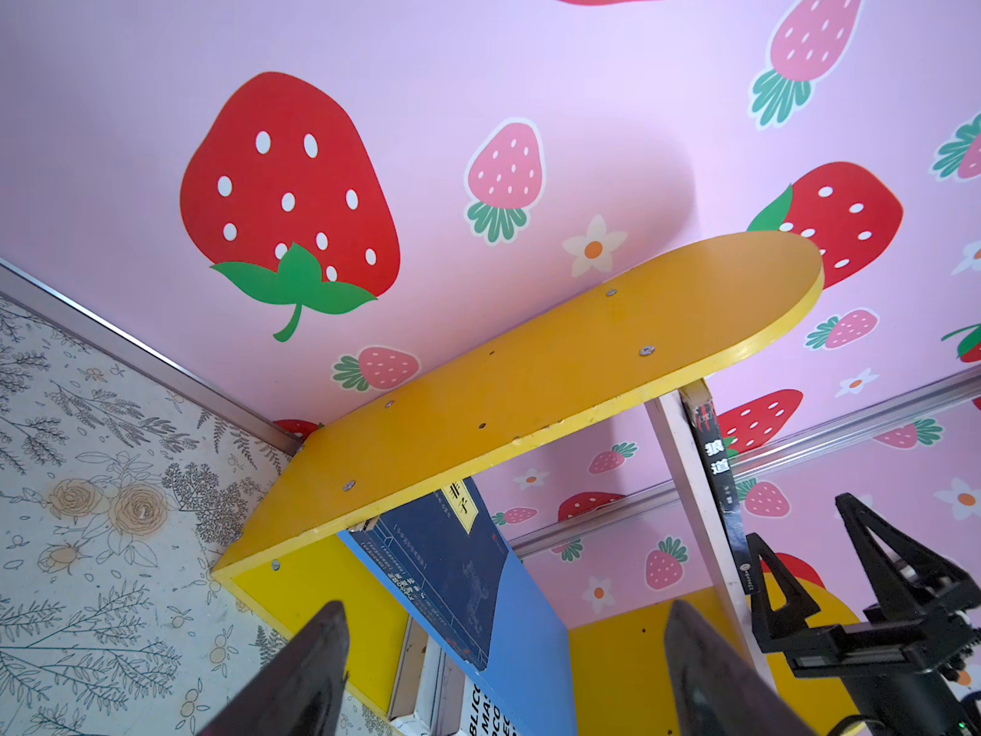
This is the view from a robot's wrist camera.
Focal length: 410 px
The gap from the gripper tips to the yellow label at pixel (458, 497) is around 345 millimeters.
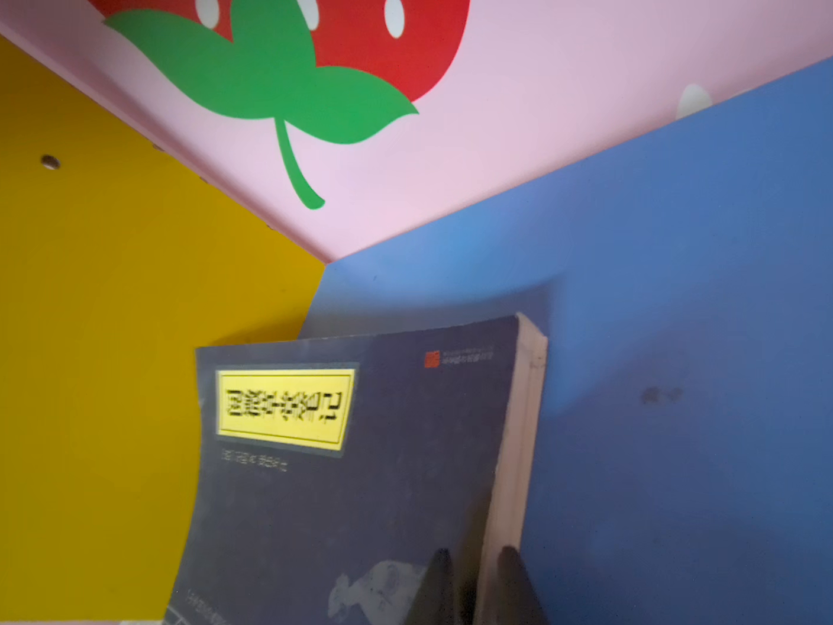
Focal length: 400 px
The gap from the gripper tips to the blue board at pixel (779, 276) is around 102 millimeters.
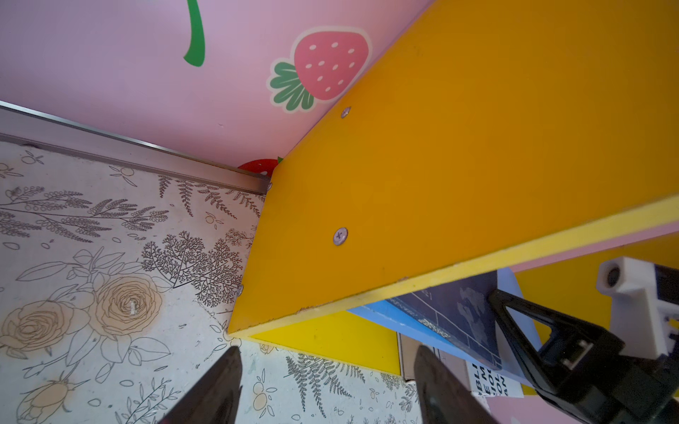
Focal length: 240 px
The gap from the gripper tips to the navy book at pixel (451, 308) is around 125 millimeters.
